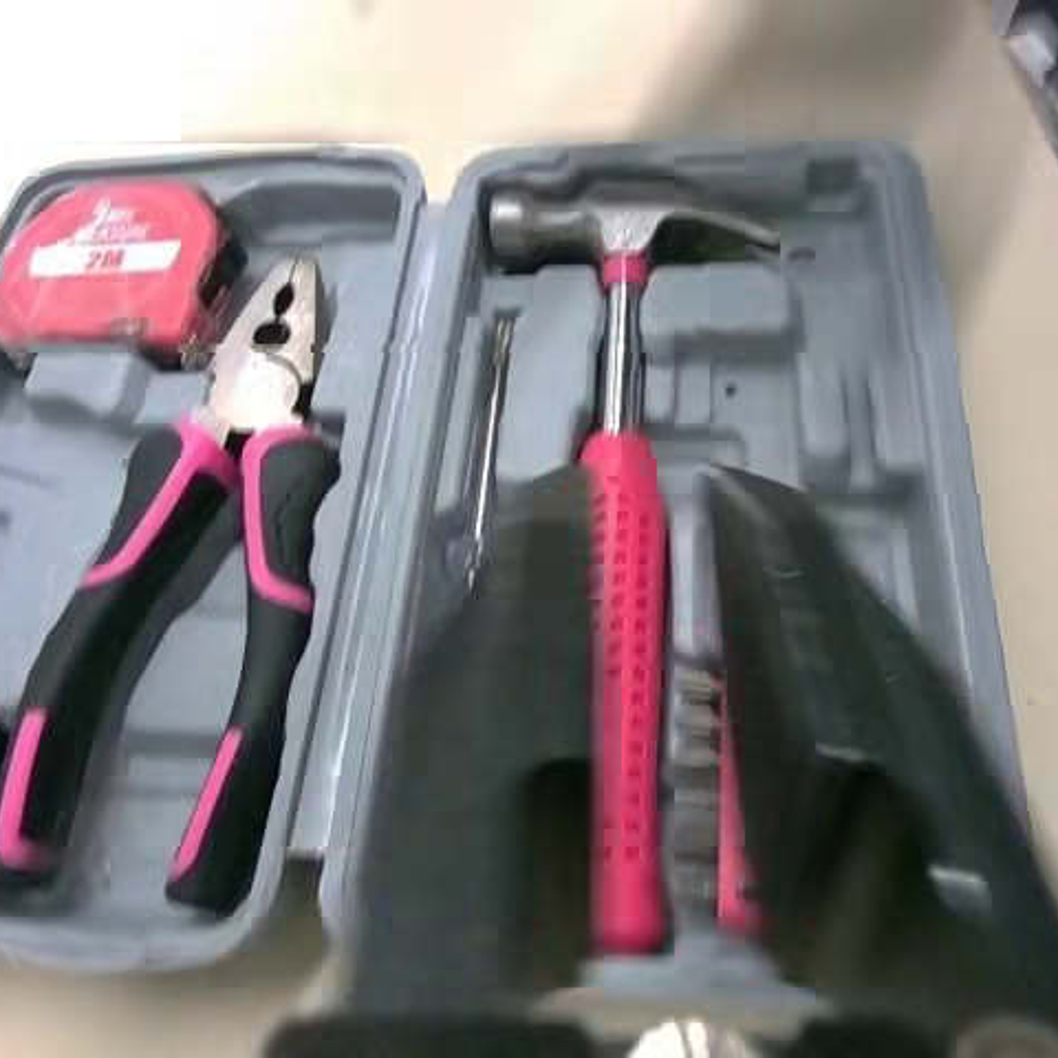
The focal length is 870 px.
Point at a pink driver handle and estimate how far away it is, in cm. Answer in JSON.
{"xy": [627, 497], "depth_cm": 16.9}
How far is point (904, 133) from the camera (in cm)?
23.5
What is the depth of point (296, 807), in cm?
15.3
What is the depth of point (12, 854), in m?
0.152
